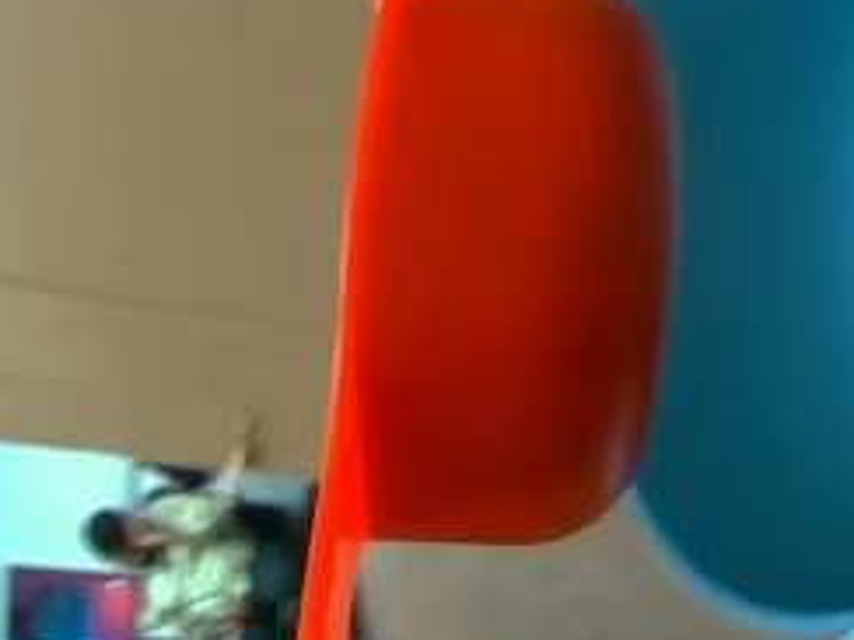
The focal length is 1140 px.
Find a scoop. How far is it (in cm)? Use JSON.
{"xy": [509, 229], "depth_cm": 9.4}
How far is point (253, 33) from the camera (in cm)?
92.0
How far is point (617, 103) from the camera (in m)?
0.096
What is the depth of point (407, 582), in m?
0.790
